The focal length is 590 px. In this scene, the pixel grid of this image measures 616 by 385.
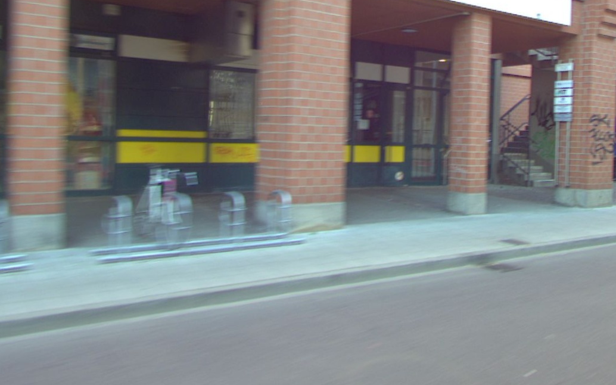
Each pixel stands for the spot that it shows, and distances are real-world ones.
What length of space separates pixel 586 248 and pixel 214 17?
7.54 meters

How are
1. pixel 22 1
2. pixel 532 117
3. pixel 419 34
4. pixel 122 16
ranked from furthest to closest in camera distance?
pixel 532 117 → pixel 419 34 → pixel 122 16 → pixel 22 1

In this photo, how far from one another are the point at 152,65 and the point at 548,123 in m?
11.6

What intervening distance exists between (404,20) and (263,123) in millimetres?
4688

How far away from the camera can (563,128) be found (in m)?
12.9

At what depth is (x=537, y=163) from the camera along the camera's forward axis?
17076mm

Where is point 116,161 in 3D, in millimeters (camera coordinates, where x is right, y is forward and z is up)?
(-3624, 11286, 583)

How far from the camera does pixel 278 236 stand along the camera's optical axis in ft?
27.1

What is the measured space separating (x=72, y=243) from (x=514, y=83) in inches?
693

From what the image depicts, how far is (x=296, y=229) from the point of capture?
28.3 ft

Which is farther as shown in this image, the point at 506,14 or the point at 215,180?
the point at 215,180

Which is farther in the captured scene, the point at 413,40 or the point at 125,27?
the point at 413,40

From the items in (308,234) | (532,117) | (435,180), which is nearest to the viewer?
(308,234)

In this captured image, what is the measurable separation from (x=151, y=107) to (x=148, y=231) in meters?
4.53

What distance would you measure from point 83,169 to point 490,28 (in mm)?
8815

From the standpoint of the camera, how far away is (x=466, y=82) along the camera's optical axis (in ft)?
35.6

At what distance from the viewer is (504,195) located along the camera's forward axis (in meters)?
13.9

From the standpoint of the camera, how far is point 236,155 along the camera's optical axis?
1268 centimetres

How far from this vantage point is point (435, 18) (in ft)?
38.2

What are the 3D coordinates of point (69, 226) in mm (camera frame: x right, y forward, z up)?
(-3308, 8371, -445)

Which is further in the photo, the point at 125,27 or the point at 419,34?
the point at 419,34

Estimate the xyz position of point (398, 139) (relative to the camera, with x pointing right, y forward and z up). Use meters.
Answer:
(2.33, 15.12, 1.33)

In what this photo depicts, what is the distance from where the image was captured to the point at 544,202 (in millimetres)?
13007
